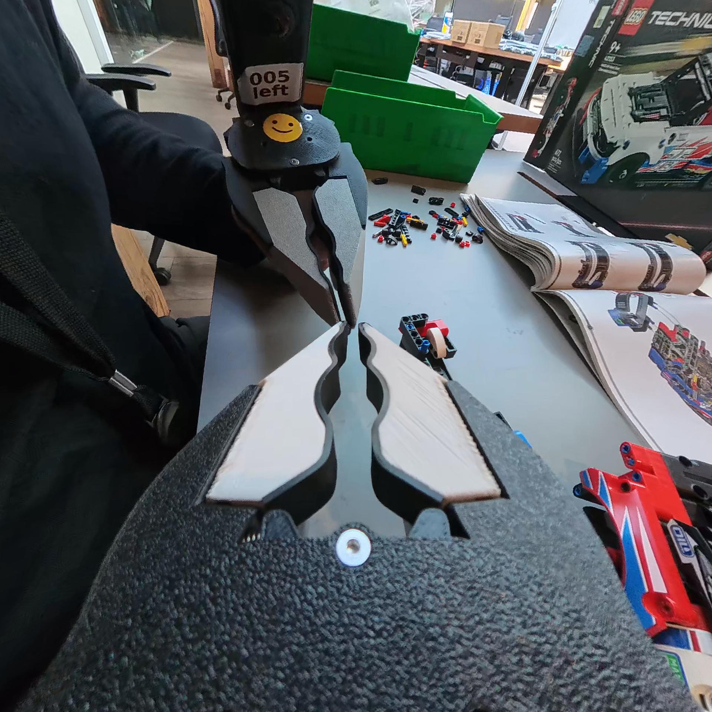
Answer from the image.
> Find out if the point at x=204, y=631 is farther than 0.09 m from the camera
No.
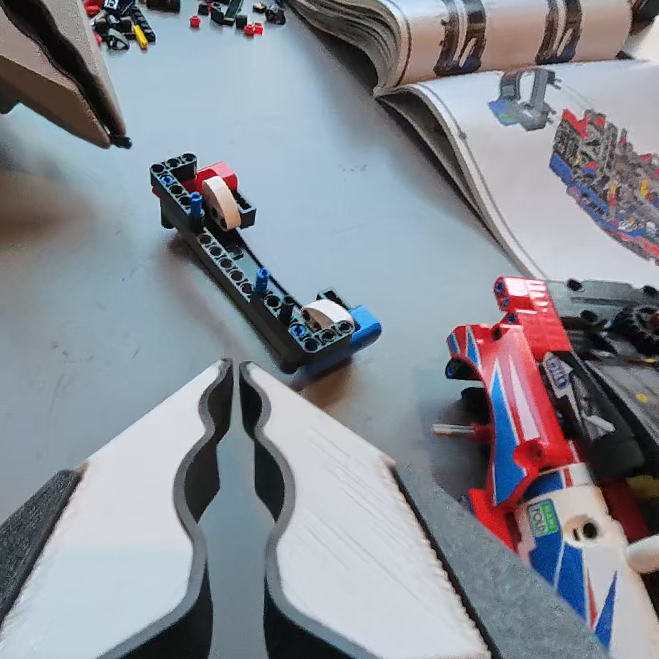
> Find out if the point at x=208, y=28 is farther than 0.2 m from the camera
Yes.
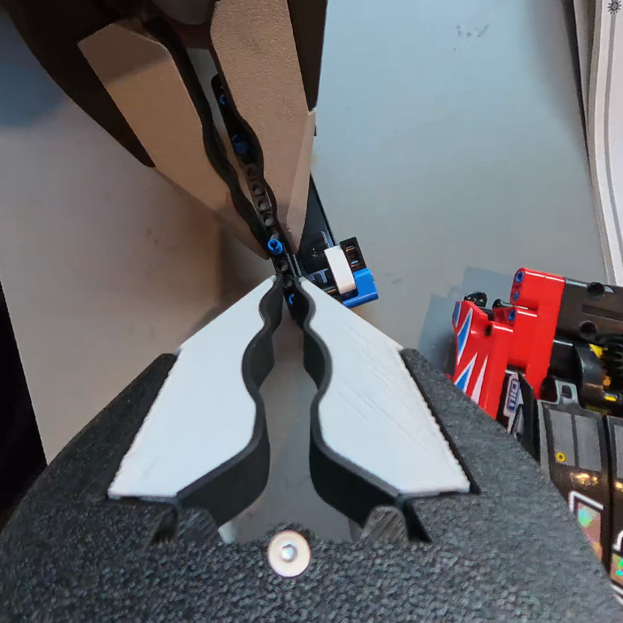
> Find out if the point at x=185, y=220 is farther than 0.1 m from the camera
Yes.
